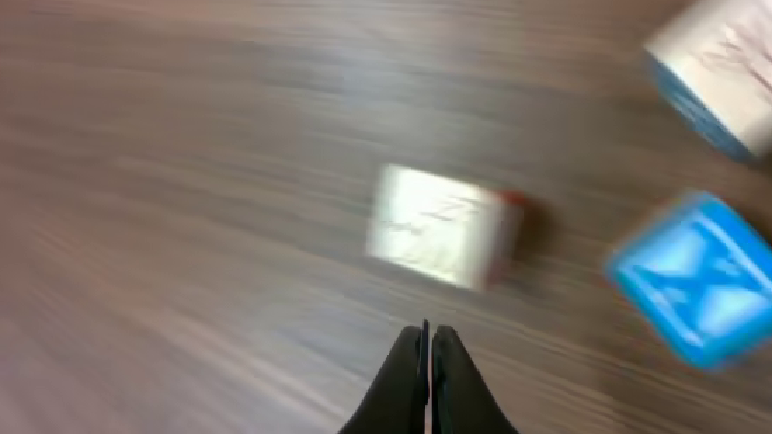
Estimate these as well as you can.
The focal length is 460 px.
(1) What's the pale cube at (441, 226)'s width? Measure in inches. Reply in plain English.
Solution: I'd say 1.2 inches.
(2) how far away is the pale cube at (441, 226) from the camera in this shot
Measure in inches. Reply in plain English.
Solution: Somewhere near 5.1 inches.
